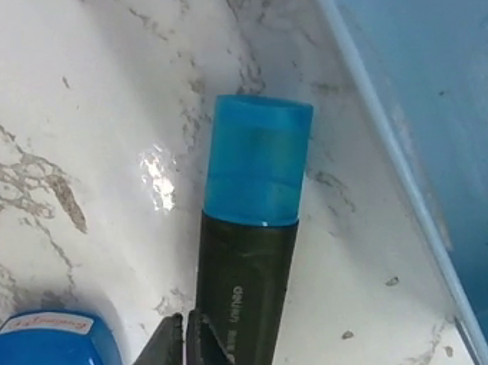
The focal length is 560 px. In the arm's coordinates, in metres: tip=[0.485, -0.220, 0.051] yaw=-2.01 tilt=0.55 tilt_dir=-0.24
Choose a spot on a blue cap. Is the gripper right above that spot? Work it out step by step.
Blue cap: pixel (259, 146)
Spot straight below the gripper: (193, 291)
Gap right in the image ≈ 0.019 m
Gap up in the image ≈ 0.045 m
Image right, in the arm's axes = (cos(yaw), sin(yaw)) = (cos(-2.01), sin(-2.01)) = (-0.425, -0.905)
Image up, in the arm's axes = (-sin(yaw), cos(yaw)) = (0.905, -0.425)
Move = gap right × image right + gap up × image up = 0.019 × (-0.425, -0.905) + 0.045 × (0.905, -0.425) = (0.033, -0.036) m
Goal = tip + move = (0.485, -0.220) + (0.033, -0.036) = (0.518, -0.256) m
Distance to move = √(0.033² + (-0.036)²) = 0.049 m
Lined up (within 0.02 m)? 0.049 ≥ 0.02, so no
